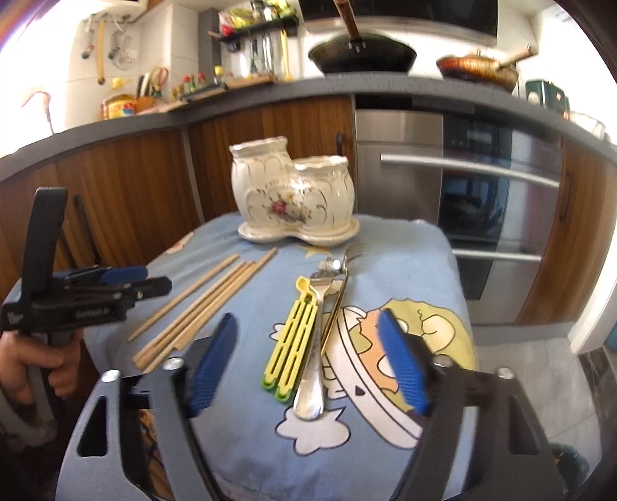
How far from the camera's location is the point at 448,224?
514 mm

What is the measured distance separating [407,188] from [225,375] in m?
0.51

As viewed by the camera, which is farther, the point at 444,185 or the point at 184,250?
the point at 444,185

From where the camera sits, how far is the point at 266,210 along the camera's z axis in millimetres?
318

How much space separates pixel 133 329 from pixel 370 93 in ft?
1.92

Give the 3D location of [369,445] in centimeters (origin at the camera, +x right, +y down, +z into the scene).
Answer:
(3.6, 11.5, 10.6)

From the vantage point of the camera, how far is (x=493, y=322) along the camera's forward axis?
0.60 meters

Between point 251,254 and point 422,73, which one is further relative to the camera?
point 422,73

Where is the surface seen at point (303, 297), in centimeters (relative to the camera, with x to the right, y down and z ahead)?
(-0.5, 4.3, 23.4)

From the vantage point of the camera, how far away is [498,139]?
0.37 m

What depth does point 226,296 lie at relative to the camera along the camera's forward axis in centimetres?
24.7

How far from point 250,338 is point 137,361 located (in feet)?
0.38

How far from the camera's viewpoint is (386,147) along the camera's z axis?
0.47 meters

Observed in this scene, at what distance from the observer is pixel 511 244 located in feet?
1.55

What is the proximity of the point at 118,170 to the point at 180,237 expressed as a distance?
278 millimetres

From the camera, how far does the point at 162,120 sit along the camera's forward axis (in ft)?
1.48

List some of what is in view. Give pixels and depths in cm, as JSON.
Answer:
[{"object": "wok", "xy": [363, 54], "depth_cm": 47.7}, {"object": "blue cartoon tablecloth", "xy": [405, 262], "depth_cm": 28.2}, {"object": "spoon", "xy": [308, 385], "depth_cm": 14.7}, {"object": "white ceramic holder", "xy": [289, 192], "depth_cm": 30.1}, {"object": "steel oven", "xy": [482, 192], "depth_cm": 44.7}]
